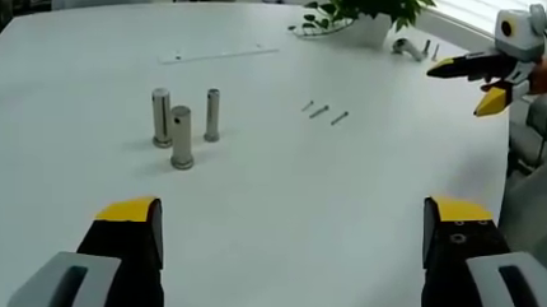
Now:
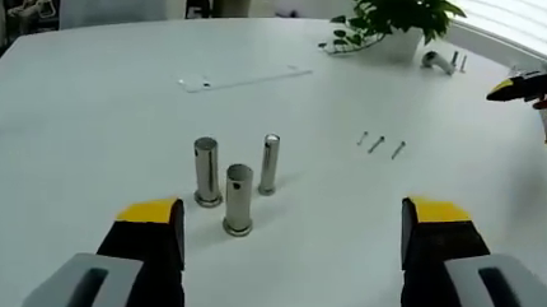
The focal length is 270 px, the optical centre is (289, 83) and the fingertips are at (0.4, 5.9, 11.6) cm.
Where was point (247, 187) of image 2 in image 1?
[186, 123]
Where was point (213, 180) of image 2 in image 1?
[166, 125]
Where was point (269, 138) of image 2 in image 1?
[211, 91]
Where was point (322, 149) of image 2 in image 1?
[268, 112]
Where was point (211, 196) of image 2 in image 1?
[165, 138]
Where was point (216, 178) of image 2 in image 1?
[169, 123]
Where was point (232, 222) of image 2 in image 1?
[176, 158]
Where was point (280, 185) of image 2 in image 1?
[224, 134]
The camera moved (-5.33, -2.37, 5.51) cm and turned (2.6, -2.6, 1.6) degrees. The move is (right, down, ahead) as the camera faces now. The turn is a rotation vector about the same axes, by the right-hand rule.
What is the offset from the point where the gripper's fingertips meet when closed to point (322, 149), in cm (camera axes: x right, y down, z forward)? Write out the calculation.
Match in image 1: (268, 112)
Lens distortion: small
Corrected for the turn = (268, 112) rotated by (-2.6, 2.6, -1.6) degrees = (281, 125)
Parallax in x = 281 - 322 = -41 px
Pixels from centre = 281 - 289 = -8 px
Depth = (focal length * move right - pixels from centre * move ahead) / parallax = (270 * (-5.33) - (-8) * 5.51) / (-41) = (-1439.1 - (-44.08)) / (-41) = -1395.02 / (-41) = 34.0 cm
Right of the camera: about 4.3 cm
Down from the camera: about 8.5 cm
Offset = (right, down, depth) - fingertips = (4.3, 8.5, 34.0) - (0.4, 5.9, 11.6) = (3.9, 2.6, 22.4) cm
Would the fingertips close on that exact spot? no
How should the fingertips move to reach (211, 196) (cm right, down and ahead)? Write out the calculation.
Match in image 1: (165, 138)
Lens distortion: too large to triangulate
Depth: about 21.8 cm
Right of the camera: about -6.9 cm
Down from the camera: about 10.0 cm
Offset = (right, down, depth) - fingertips = (-6.9, 10.0, 21.8) - (0.4, 5.9, 11.6) = (-7.3, 4.1, 10.2) cm
Would the fingertips close on that exact spot? no
